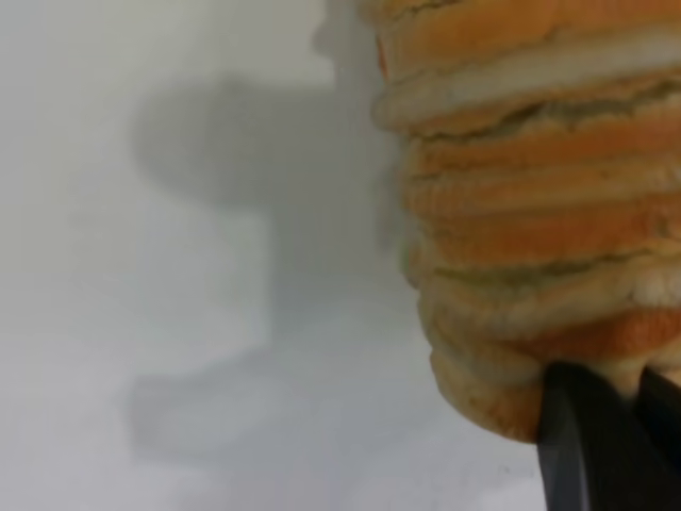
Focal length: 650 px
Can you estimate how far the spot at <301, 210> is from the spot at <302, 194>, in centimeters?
It comes to 0.4 centimeters.
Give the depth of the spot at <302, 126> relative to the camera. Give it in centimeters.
I'd estimate 17.1 centimeters.
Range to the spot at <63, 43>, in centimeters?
I'd estimate 16.3 centimeters.
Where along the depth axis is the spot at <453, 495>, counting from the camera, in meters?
Approximately 0.193 meters.
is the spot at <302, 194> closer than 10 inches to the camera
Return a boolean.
True
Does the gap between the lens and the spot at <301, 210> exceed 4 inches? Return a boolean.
True
